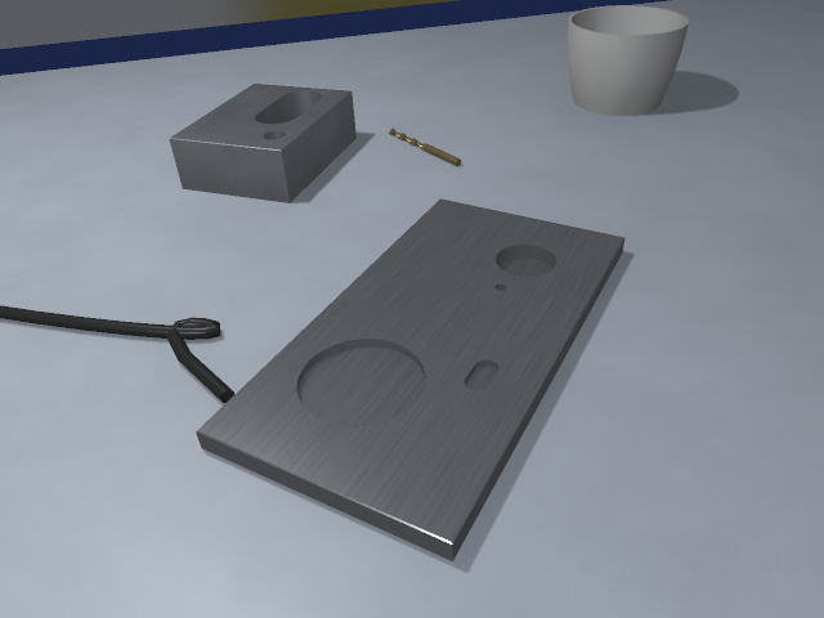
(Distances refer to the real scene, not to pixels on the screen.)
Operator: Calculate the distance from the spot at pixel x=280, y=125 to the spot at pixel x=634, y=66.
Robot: about 254 mm
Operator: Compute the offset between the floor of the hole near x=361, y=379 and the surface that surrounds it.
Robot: about 4 mm
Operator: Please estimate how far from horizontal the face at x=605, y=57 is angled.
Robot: about 85 degrees
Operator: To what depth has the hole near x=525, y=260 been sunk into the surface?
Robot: about 8 mm
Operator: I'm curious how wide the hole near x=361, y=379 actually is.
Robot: about 52 mm
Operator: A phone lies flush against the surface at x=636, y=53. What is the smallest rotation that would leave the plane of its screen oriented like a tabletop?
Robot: about 86 degrees
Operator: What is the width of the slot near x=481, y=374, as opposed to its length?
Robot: about 10 mm
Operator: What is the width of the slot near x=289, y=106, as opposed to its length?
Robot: about 30 mm
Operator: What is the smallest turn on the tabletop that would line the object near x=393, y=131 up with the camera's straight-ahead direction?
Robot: about 36 degrees
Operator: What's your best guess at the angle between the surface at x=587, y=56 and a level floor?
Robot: about 85 degrees
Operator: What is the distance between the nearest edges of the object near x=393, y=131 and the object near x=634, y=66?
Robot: about 131 mm
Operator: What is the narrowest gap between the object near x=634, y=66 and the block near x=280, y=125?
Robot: about 169 mm
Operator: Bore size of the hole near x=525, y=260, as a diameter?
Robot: about 30 mm
